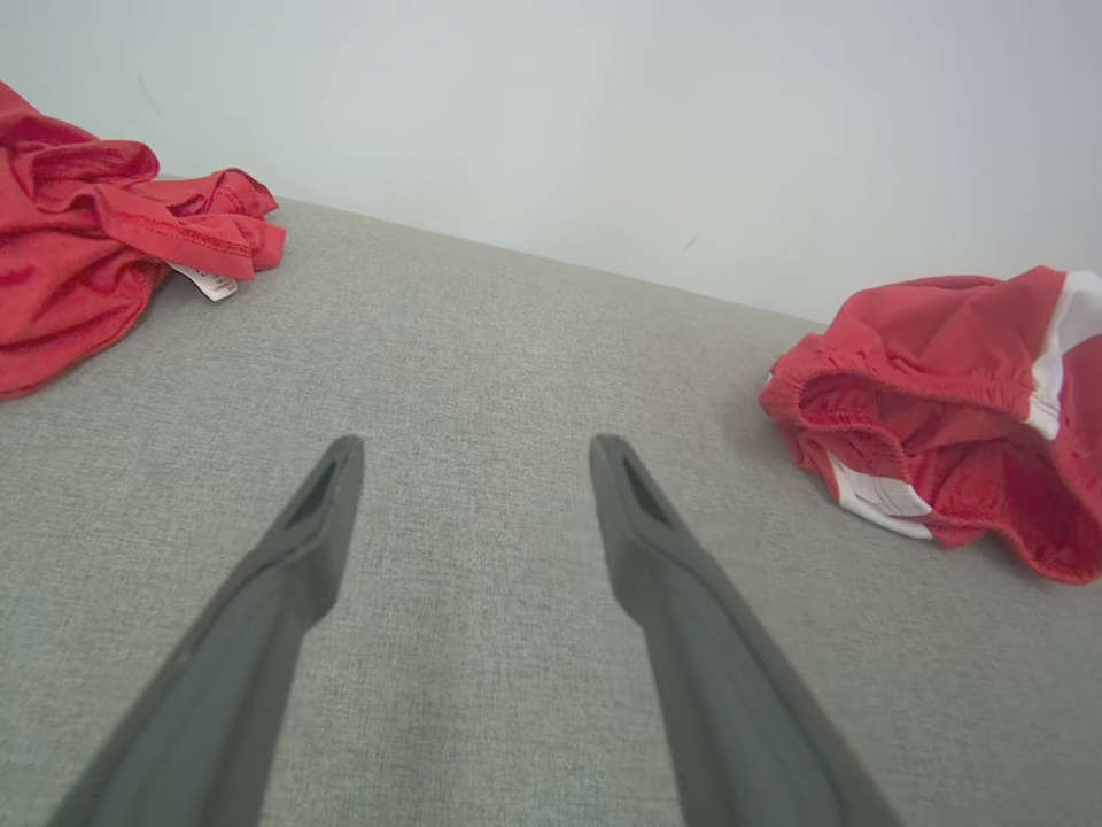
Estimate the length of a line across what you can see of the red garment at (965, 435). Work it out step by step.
Actual size ≈ 13.4 cm
Edges: (950, 276), (975, 540)
Apparent size = √((975 - 950)² + (540 - 276)²) = 265 px
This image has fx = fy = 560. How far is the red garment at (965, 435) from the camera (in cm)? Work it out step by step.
Depth = focal length · actual size / apparent size = 560 · 13.4 / 265 = 28.3 cm
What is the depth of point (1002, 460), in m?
0.267
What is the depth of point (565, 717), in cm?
18.1
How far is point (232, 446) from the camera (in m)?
0.225
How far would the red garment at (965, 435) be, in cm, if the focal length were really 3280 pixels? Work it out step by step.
Depth = focal length · actual size / apparent size = 3280 · 13.4 / 265 = 165.9 cm
